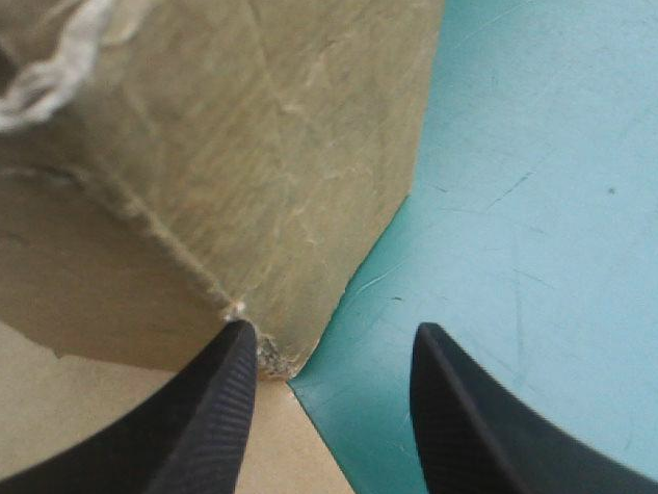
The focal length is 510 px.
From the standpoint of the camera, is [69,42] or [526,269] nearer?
[69,42]

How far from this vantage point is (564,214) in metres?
0.227

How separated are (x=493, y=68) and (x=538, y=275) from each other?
0.103m

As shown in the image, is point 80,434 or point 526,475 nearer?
point 526,475

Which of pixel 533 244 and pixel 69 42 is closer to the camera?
pixel 69 42

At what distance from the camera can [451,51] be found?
253mm

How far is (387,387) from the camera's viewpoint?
21.6cm

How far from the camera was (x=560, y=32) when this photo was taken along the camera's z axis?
249 millimetres

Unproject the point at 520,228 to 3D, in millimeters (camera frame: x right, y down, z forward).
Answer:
(84, -8, 227)

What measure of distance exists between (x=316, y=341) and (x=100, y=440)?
0.149 metres

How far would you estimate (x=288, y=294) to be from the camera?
0.153 metres

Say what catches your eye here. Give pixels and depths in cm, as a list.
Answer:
- teal-green cover [536, 185]: 23.2 cm

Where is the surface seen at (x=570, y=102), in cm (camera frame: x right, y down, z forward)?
(11.3, -6.8, 24.0)

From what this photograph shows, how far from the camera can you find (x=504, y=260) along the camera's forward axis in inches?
8.83

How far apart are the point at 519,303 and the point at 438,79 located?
0.371 feet

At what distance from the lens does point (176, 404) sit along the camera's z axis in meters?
0.083

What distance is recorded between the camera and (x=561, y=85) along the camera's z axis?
242mm

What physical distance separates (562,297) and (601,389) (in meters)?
0.038
